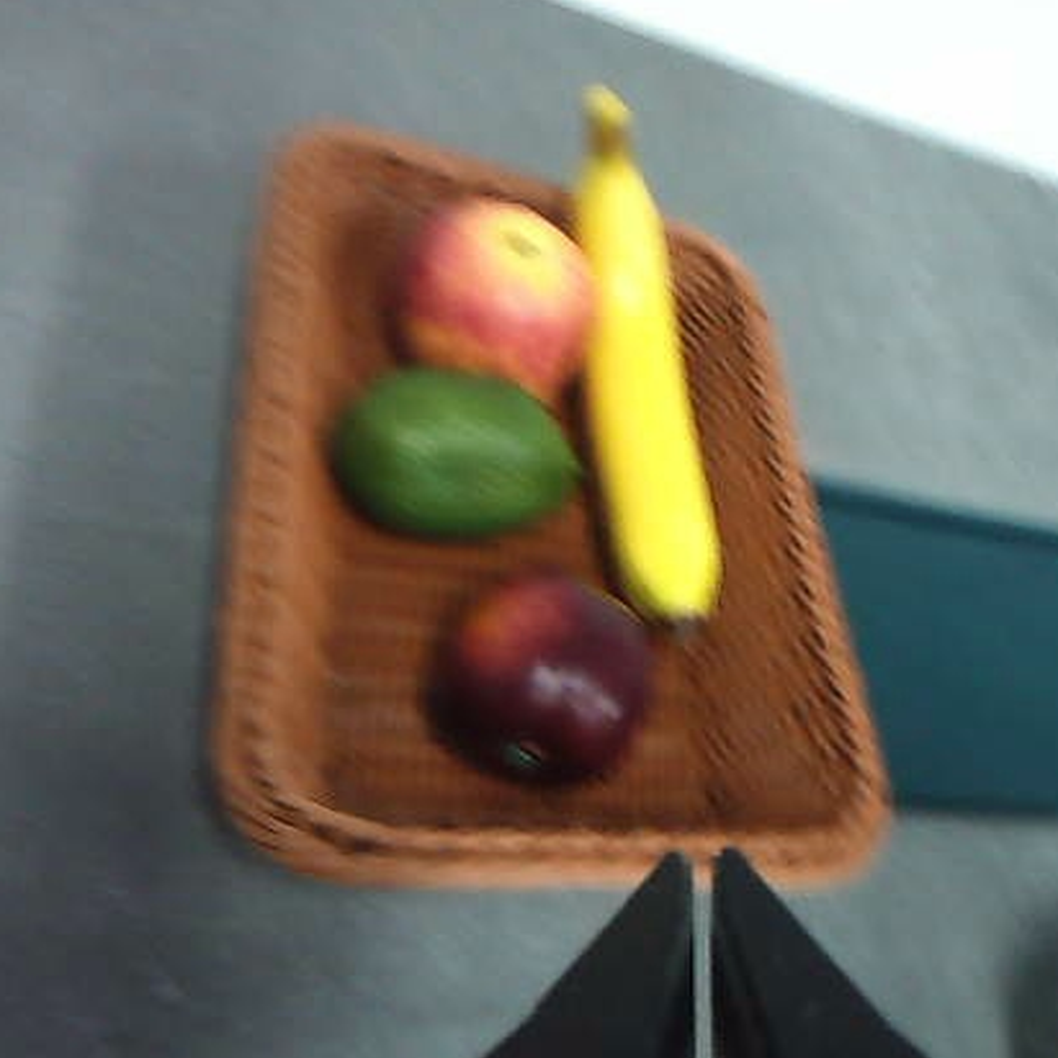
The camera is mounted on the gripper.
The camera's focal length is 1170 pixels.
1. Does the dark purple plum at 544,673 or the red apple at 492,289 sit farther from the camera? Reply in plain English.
When the dark purple plum at 544,673 and the red apple at 492,289 are compared by camera distance, the farther is the red apple.
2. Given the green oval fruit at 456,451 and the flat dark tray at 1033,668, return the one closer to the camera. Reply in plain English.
Between the green oval fruit at 456,451 and the flat dark tray at 1033,668, the lens is nearest to the green oval fruit.
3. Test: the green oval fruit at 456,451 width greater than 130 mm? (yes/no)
no
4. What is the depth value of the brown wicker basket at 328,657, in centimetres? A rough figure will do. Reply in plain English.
The camera is separated from the brown wicker basket at 328,657 by 36 cm.
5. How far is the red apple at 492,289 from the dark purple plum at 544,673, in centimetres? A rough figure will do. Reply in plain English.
Taking depth into account, the red apple at 492,289 and the dark purple plum at 544,673 are 14 cm apart.
